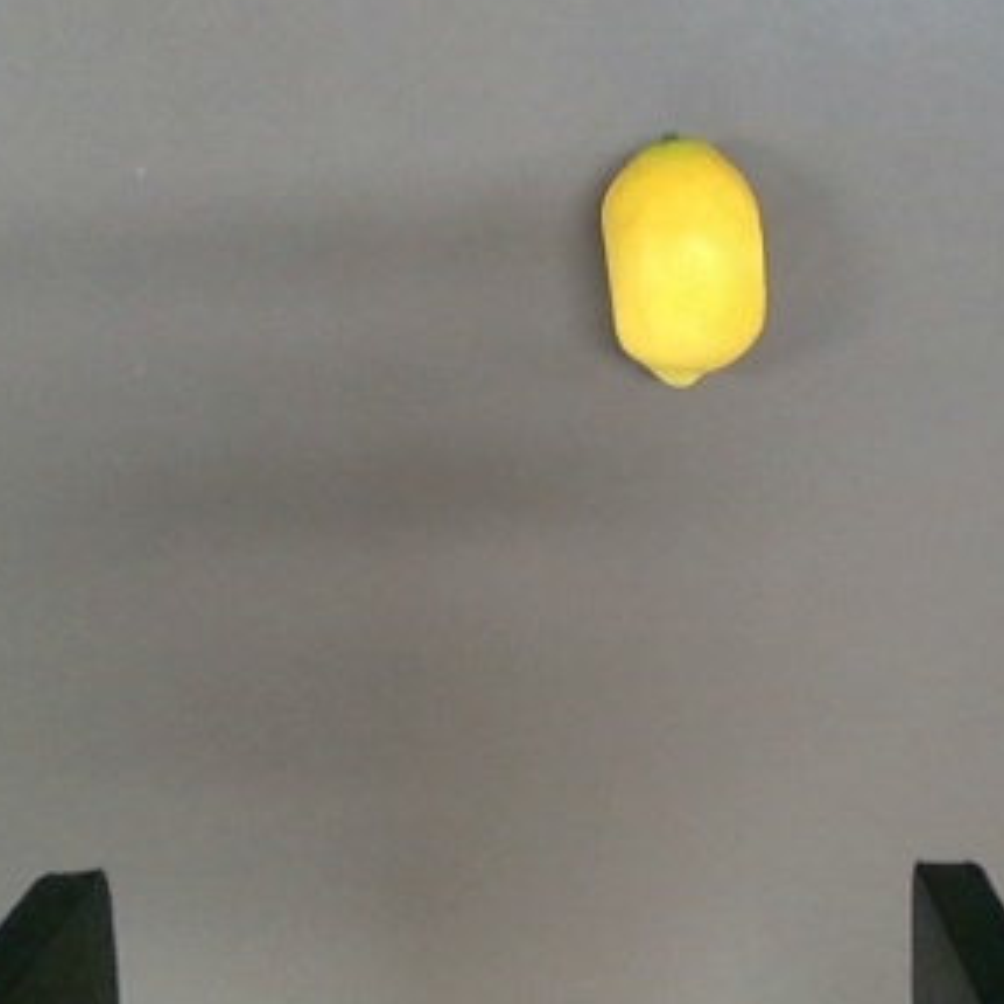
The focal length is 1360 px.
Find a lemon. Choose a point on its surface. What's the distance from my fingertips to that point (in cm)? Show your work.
Where the fingertips would meet: at (514, 890), depth ~ 16.4 cm
Lemon: at (683, 236), depth ~ 47.5 cm
Forward = object depth - fingertip depth = 47.5 - 16.4 = 31.1 cm
Right of the fingertips ~ 3.9 cm
Down from the fingertips ~ -11.6 cm
Straight-line distance = sqrt(forward**2 + right**2 + down**2) = sqrt(31.1**2 + 3.9**2 + (-11.6)**2) = 33.4 cm
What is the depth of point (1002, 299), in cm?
52.8
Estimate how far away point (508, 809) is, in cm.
60.3
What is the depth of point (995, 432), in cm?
54.2
